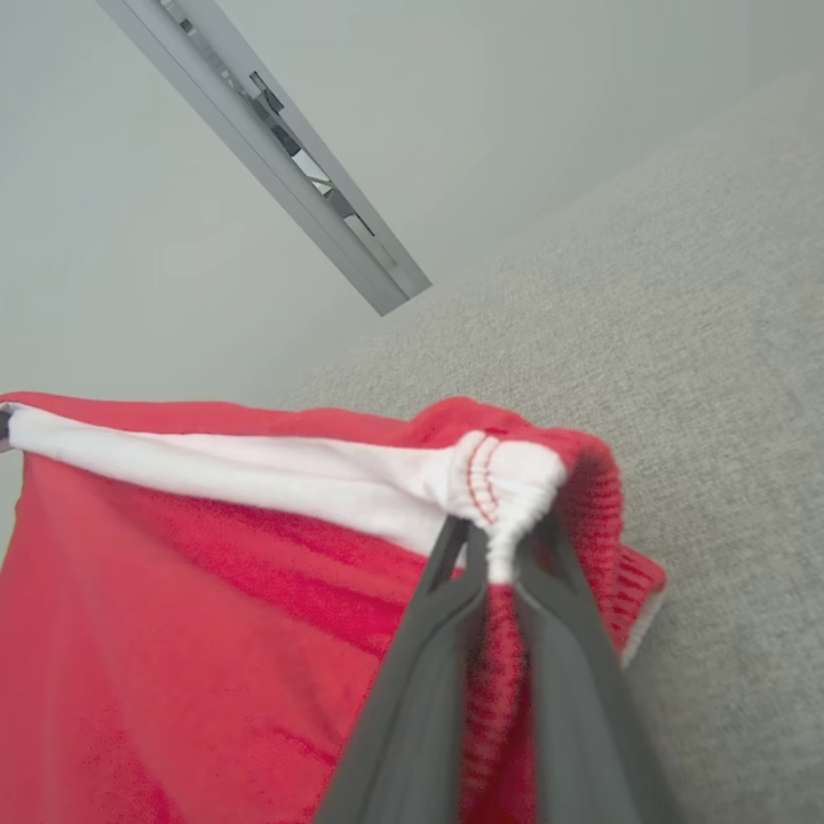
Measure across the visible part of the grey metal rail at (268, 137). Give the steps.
Actual span ≈ 7.6 cm
Edges: (241, 162), (299, 110)
Span in pixels = sqrt((299 - 241)^2 + (162 - 110)^2) = 78 px
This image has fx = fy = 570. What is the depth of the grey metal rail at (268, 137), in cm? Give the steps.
Distance = focal length * actual span / span in pixels = 570 * 7.6 / 78 = 55.5 cm
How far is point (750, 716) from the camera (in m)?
0.092
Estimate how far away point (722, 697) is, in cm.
9.7
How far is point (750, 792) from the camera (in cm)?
8.6
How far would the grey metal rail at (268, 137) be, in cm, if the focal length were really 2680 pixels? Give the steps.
Distance = focal length * actual span / span in pixels = 2680 * 7.6 / 78 = 261.1 cm
